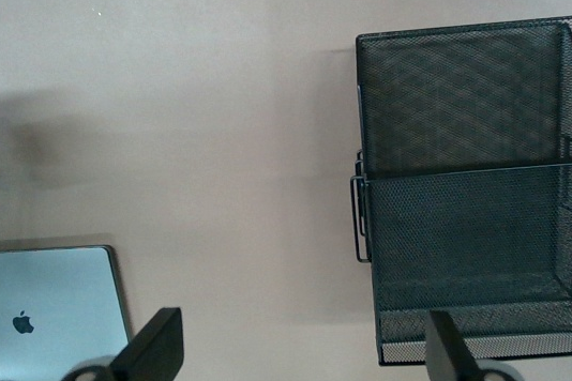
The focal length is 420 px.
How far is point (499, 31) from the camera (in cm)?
48.7
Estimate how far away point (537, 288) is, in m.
0.540
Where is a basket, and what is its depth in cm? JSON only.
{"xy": [494, 189], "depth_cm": 52.9}
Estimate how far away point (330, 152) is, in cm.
53.3
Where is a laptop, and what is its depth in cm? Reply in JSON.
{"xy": [55, 308], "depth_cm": 59.5}
